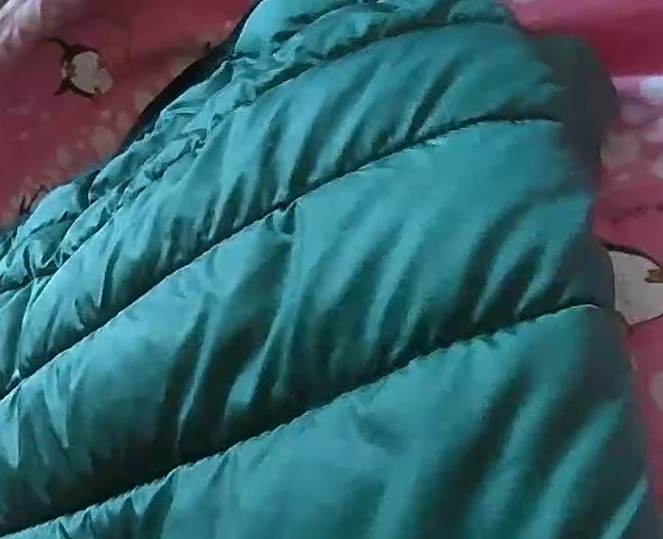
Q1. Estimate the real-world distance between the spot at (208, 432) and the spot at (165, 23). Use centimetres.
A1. Roughly 26.6 cm.

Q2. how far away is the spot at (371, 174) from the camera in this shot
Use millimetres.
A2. Roughly 106 mm.

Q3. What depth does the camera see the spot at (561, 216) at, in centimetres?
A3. Roughly 8.7 cm.

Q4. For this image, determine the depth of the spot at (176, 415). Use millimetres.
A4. Roughly 102 mm.

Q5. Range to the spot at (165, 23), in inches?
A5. Roughly 11.6 in.

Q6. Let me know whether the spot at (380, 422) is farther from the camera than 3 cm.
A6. Yes.

